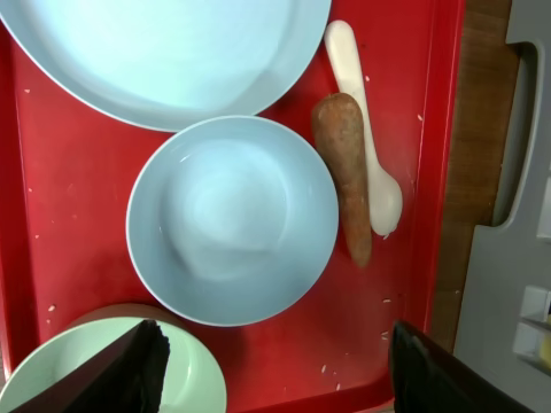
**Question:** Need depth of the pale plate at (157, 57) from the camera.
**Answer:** 8.7 inches.

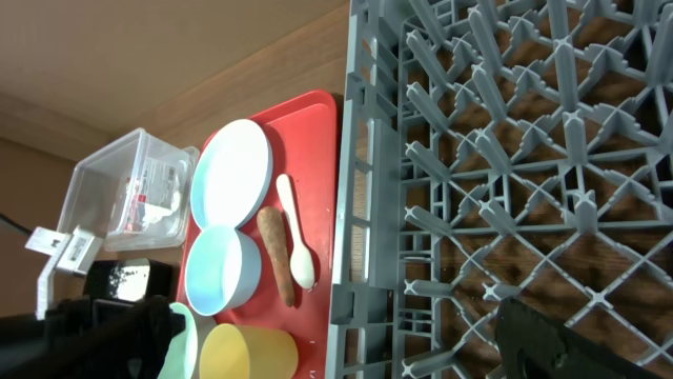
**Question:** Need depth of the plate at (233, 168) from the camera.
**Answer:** 21.5 inches.

